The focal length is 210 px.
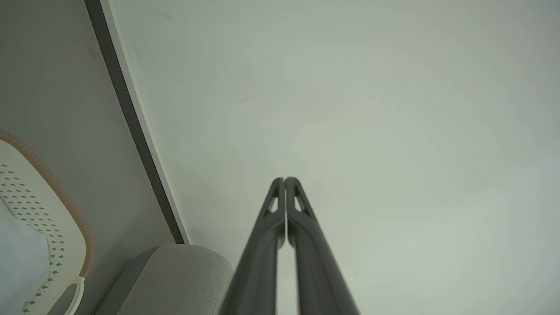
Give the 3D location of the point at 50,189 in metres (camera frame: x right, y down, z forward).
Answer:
(-0.355, 0.034, 0.312)

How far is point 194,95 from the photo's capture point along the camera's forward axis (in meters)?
0.61

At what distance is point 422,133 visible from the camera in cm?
64.7

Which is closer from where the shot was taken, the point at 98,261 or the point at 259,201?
the point at 98,261

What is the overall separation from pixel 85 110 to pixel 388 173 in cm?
89.4

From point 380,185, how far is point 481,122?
347 mm

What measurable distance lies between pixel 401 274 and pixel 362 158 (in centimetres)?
70.6

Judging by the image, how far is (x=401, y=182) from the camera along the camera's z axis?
2.432 feet

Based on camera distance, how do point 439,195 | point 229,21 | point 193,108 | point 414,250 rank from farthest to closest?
point 414,250
point 439,195
point 193,108
point 229,21

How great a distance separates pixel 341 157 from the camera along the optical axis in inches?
27.57

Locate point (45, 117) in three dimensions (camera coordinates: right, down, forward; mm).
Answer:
(-488, -105, 418)

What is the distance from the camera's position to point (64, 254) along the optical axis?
1.213 ft

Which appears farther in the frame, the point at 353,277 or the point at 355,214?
the point at 353,277

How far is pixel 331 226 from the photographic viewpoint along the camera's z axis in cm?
86.2

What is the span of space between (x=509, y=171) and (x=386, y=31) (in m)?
0.66

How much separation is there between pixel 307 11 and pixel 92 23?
537 mm

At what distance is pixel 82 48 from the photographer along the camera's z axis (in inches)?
19.40

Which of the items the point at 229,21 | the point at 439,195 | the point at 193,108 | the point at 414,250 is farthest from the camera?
the point at 414,250

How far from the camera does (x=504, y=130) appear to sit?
62.5 centimetres

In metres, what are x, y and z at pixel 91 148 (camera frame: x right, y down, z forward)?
(-0.484, -0.048, 0.531)

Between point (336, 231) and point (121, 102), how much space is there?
87.2 cm

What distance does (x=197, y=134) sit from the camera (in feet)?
2.21

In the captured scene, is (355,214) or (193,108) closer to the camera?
(193,108)
